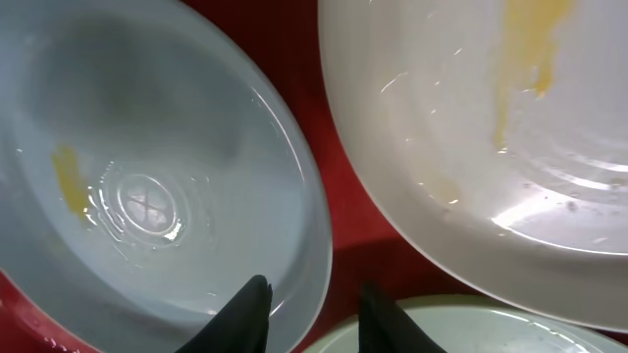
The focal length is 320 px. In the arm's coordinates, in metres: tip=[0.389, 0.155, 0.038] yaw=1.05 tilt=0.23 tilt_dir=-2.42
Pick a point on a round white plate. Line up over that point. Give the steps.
Round white plate: at (476, 86)
Going straight down, the gripper lands at: (332, 229)
Offset right in the picture ~ 0.044 m
Offset up in the picture ~ 0.058 m
Picture right, in the arm's axes = (cos(yaw), sin(yaw)) = (cos(1.05), sin(1.05)) = (0.498, 0.867)
Picture up, in the arm's axes = (-sin(yaw), cos(yaw)) = (-0.867, 0.498)
Move = offset right * picture right + offset up * picture up = 0.044 * (0.498, 0.867) + 0.058 * (-0.867, 0.498) = (-0.028, 0.067) m
Target = tip + move = (0.389, 0.155) + (-0.028, 0.067) = (0.361, 0.222) m
Distance to move = sqrt((-0.028)**2 + 0.067**2) = 0.073 m
Already lined up (within 0.02 m)? 0.073 >= 0.02, so no
